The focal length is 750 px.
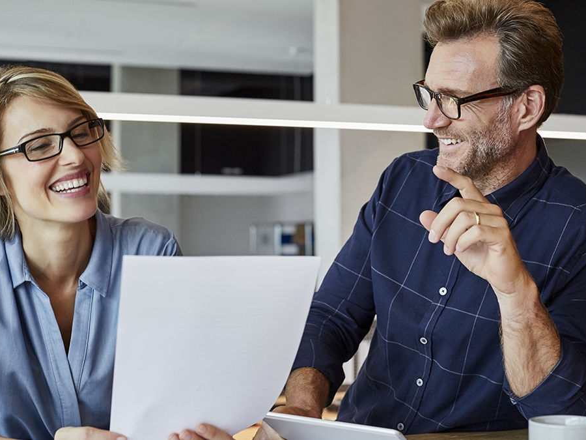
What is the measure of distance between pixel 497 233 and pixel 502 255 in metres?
0.04

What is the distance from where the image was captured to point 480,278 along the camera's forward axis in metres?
1.37

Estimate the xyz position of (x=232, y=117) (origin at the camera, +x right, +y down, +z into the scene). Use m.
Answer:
(-0.19, -0.32, 2.34)

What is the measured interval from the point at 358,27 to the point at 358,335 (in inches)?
122

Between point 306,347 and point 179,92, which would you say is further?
point 179,92

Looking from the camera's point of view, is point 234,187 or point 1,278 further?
point 234,187

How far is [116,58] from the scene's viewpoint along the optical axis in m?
6.87

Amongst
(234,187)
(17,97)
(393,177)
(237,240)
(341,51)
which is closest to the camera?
(17,97)

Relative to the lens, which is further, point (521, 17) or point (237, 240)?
point (237, 240)

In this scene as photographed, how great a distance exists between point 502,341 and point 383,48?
11.4 ft

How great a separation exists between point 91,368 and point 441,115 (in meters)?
0.77

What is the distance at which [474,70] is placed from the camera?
137 centimetres

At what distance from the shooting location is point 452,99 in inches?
53.2

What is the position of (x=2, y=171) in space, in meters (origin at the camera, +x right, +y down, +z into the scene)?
(-0.51, -0.09, 1.35)

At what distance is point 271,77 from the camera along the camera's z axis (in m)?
7.51

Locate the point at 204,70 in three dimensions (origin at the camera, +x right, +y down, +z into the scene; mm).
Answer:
(-861, -1453, 7328)

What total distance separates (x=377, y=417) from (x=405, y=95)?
3160mm

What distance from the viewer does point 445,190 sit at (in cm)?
152

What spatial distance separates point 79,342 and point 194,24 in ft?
15.7

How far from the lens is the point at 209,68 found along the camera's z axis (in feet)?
24.0

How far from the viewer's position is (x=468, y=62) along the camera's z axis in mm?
1370

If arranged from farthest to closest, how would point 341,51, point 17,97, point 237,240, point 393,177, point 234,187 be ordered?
1. point 237,240
2. point 234,187
3. point 341,51
4. point 393,177
5. point 17,97

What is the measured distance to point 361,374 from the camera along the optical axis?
5.07 feet
